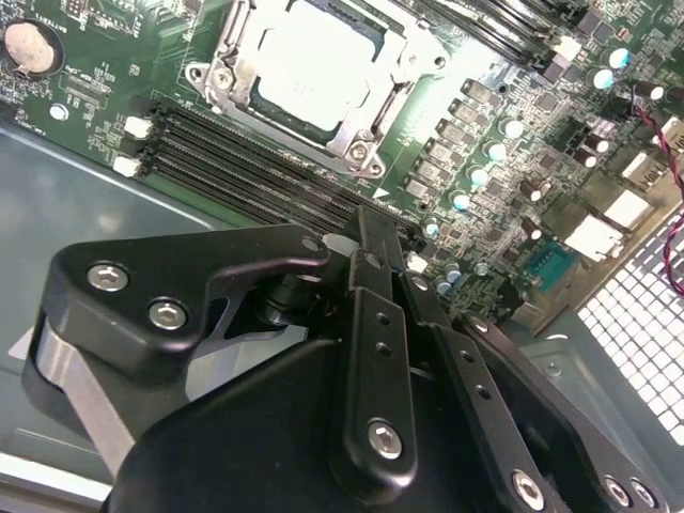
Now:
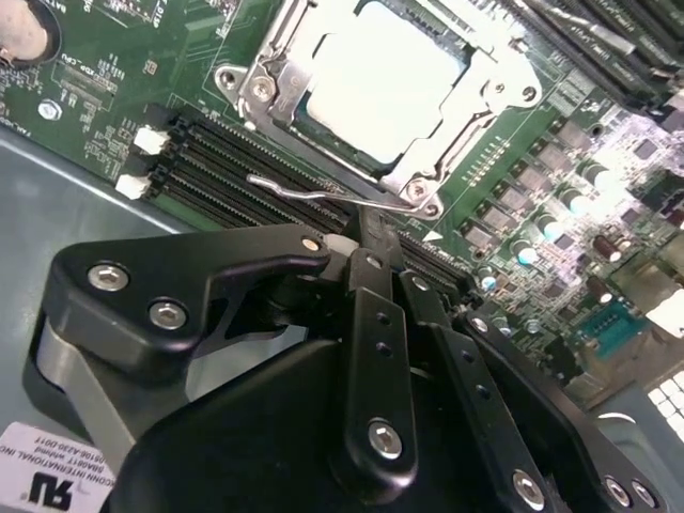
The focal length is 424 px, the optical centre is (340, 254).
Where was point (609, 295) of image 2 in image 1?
[539, 232]
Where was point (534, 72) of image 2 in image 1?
[442, 44]
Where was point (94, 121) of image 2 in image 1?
[94, 118]
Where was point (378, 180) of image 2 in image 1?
[325, 146]
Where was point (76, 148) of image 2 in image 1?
[81, 141]
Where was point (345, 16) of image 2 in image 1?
[280, 13]
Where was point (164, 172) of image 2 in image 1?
[150, 153]
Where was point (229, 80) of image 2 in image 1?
[197, 75]
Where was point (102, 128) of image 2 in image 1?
[100, 124]
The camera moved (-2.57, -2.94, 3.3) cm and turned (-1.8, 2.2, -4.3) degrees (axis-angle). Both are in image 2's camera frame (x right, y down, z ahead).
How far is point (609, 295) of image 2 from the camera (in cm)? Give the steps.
Same point in image 1: (539, 232)
Lens distortion: small
With the camera's turn undone = (539, 232) rotated by (1.8, -2.2, 4.3) degrees = (521, 233)
Disparity in x = 521 - 609 = -88 px
Pixels from centre = 521 - 340 = 181 px
Depth = (focal length · move right - pixels from centre · move ahead) / disparity = (424 · (-2.57) - 181 · 3.3) / (-88) = (-1089.68 - 597.3) / (-88) = -1686.98 / (-88) = 19.2 cm
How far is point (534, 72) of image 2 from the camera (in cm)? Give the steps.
Same point in image 1: (442, 44)
Lens distortion: small
With the camera's turn undone = (442, 44) rotated by (1.8, -2.2, 4.3) degrees = (442, 37)
Disparity in x = 442 - 534 = -92 px
Pixels from centre = 442 - 340 = 102 px
Depth = (focal length · move right - pixels from centre · move ahead) / disparity = (424 · (-2.57) - 102 · 3.3) / (-92) = (-1089.68 - 336.6) / (-92) = -1426.28 / (-92) = 15.5 cm
